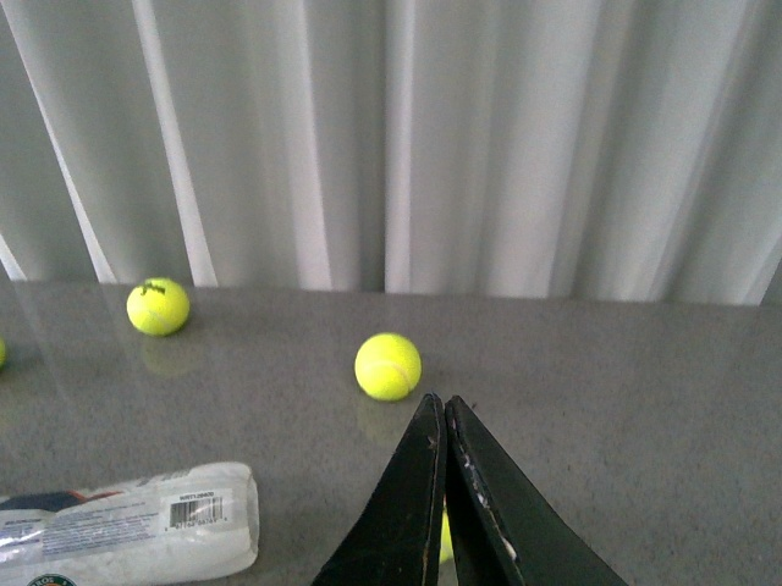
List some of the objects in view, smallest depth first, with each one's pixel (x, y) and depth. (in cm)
white plastic package: [199, 523]; 31.7 cm
yellow tennis ball: [387, 366]; 47.7 cm
yellow tennis ball: [157, 307]; 57.5 cm
white curtain: [593, 149]; 61.6 cm

